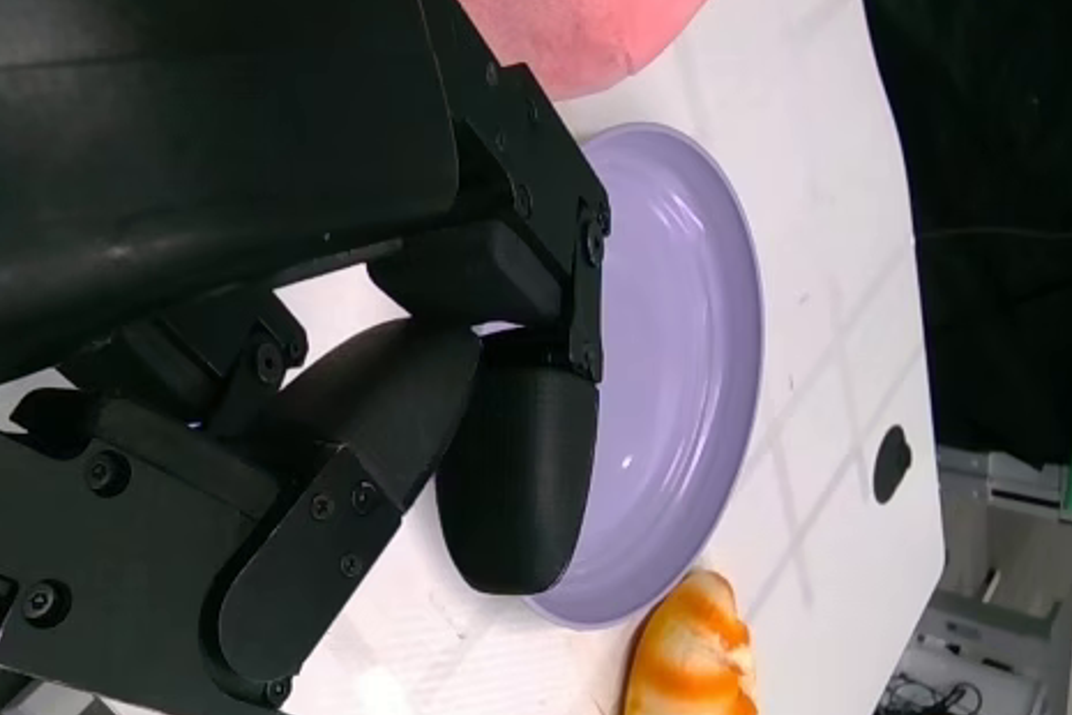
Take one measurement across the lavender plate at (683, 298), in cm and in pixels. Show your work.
Physical size ~ 21.2 cm
Edge pixels: (629, 616), (687, 140)
Size in the image = sqrt((687 - 629)**2 + (616 - 140)**2) = 480 px
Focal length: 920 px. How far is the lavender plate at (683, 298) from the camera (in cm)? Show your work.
Distance from the camera = focal length * physical size / size in the image = 920 * 21.2 / 480 = 40.6 cm
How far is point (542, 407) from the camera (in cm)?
14.4
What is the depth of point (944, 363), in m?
0.997
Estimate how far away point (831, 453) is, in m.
0.609
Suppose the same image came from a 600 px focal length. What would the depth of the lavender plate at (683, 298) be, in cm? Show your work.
Distance from the camera = focal length * physical size / size in the image = 600 * 21.2 / 480 = 26.5 cm
